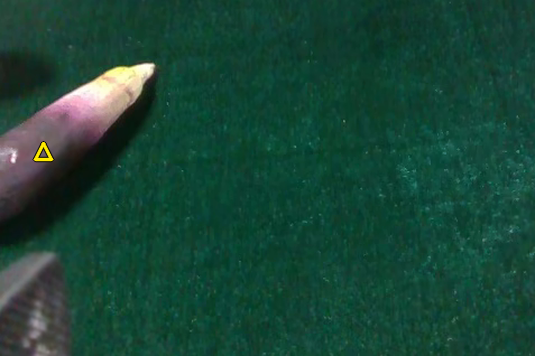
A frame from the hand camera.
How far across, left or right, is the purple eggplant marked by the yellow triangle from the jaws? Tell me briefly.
From here, 17.2 cm left.

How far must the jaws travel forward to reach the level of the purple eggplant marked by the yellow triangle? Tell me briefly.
The purple eggplant marked by the yellow triangle: 30.2 cm.

